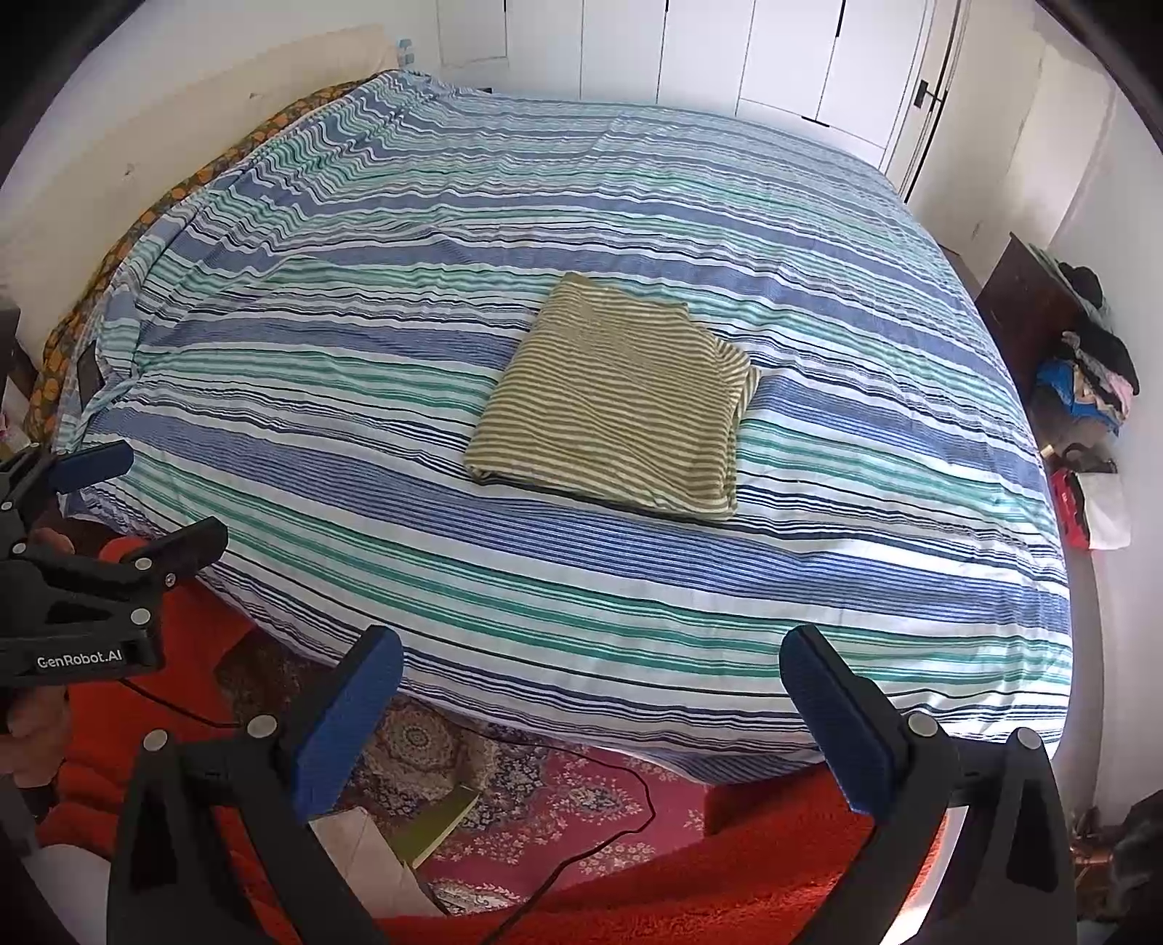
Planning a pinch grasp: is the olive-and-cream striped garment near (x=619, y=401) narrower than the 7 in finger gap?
no

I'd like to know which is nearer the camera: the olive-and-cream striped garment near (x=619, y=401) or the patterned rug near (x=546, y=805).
the olive-and-cream striped garment

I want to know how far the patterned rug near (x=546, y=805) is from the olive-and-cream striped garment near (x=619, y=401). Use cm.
approx. 67.0 cm

